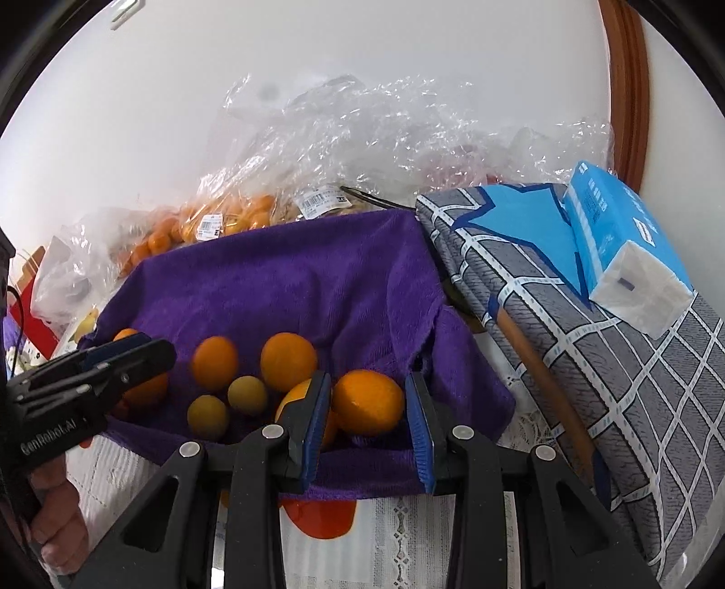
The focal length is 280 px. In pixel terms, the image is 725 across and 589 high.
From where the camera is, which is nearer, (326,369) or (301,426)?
(301,426)

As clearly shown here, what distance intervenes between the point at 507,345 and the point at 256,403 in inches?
5.86

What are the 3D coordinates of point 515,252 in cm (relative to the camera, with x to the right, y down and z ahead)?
(9.6, -3.7, 16.2)

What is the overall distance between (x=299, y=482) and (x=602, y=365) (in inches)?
5.25

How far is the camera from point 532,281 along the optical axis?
0.454ft

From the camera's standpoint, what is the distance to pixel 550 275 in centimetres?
15.3

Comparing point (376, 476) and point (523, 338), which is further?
point (523, 338)

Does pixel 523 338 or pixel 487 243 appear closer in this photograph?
pixel 523 338

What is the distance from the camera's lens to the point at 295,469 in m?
0.067

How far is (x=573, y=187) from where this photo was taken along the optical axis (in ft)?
0.661

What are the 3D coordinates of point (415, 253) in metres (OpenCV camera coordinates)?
(0.033, -0.038, 0.189)

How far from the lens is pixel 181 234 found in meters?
0.341

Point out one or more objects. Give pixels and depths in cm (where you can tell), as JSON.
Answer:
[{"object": "folded grey checked cloth", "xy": [589, 340], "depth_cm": 10.5}, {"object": "blurred orange", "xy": [214, 362], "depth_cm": 15.1}, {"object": "purple towel", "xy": [295, 281], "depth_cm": 23.3}, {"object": "blue tissue pack", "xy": [621, 239]}, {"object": "fruit-print tablecloth", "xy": [399, 534], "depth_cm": 9.9}]

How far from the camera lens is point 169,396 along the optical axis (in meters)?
0.162

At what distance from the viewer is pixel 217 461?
6.5cm

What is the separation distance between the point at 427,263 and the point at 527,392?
0.338ft

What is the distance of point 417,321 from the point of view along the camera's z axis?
5.90 inches

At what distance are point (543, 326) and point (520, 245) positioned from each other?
80 mm
